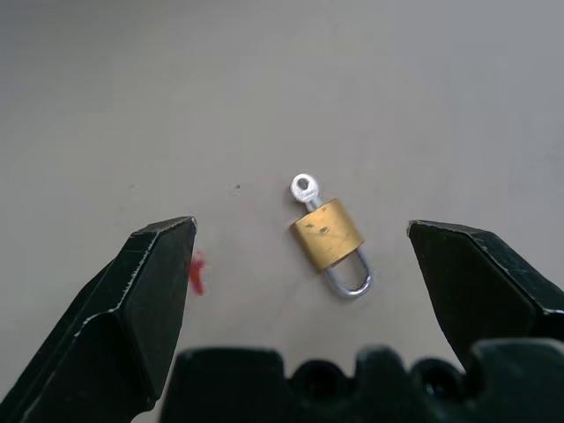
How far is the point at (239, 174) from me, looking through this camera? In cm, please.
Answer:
14.9
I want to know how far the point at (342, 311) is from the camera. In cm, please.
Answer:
13.9
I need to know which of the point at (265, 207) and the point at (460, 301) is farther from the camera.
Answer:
point at (265, 207)
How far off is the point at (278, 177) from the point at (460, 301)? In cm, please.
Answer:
9.2
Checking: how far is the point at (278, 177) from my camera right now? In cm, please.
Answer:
15.2
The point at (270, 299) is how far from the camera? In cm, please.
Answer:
13.6
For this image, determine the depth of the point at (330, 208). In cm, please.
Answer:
14.6
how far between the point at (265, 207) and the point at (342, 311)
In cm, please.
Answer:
5.3
